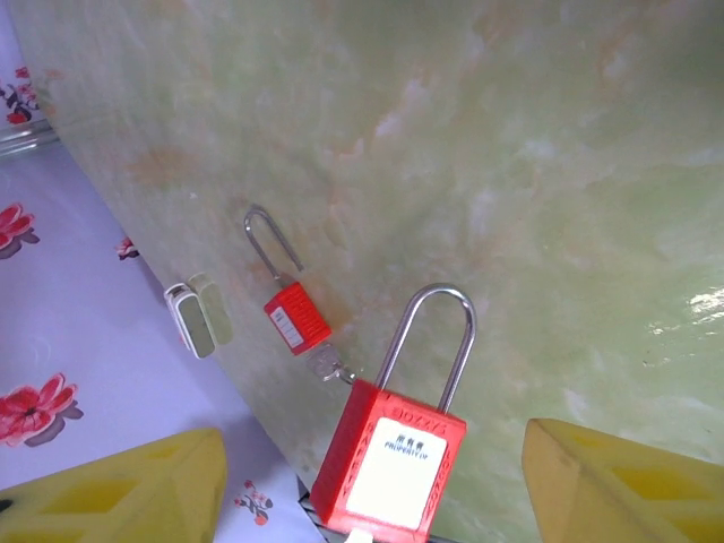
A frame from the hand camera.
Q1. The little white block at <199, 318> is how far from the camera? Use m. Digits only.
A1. 0.540

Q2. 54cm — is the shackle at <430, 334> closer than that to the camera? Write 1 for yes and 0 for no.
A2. 1

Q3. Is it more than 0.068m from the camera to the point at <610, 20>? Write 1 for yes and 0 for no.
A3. 1

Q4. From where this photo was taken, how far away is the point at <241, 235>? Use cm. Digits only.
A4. 34.9

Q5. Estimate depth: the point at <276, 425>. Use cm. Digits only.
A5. 56.8

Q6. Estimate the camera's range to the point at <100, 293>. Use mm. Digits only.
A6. 689

